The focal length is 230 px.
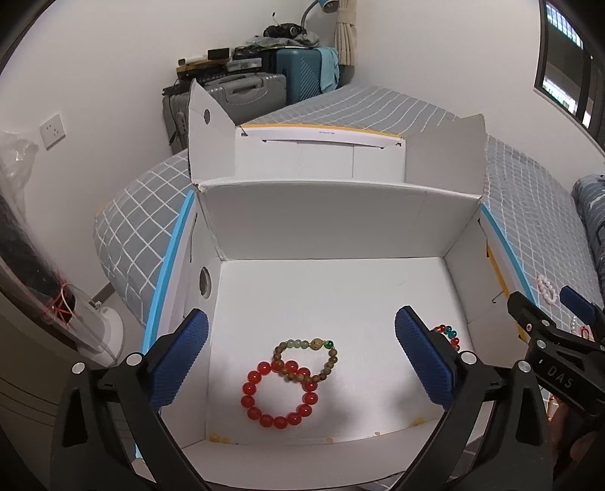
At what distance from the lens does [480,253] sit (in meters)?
0.228

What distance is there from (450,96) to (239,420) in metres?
1.371

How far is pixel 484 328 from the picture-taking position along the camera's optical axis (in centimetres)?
20.9

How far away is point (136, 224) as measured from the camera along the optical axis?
32.5 cm

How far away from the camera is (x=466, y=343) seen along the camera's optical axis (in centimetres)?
22.7

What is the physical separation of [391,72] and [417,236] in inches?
45.28

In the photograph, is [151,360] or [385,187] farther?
[385,187]

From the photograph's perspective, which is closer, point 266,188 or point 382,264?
point 266,188

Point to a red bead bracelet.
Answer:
[280,397]

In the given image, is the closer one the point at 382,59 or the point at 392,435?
the point at 392,435

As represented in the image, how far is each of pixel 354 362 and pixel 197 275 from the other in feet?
0.600

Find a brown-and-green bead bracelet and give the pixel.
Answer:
[308,359]

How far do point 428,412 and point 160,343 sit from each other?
26.3cm

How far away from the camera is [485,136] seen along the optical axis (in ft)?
0.668

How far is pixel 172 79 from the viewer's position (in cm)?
60.7

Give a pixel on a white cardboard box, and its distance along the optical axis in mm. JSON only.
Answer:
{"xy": [333, 227], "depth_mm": 255}

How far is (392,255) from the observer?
11.94 inches

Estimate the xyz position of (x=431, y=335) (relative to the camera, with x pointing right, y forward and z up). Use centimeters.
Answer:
(5.4, 8.0, -3.6)

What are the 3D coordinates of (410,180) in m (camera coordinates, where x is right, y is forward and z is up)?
(0.220, 0.417, 0.136)

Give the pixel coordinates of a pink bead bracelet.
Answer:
(546,289)

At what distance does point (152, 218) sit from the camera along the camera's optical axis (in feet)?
1.093
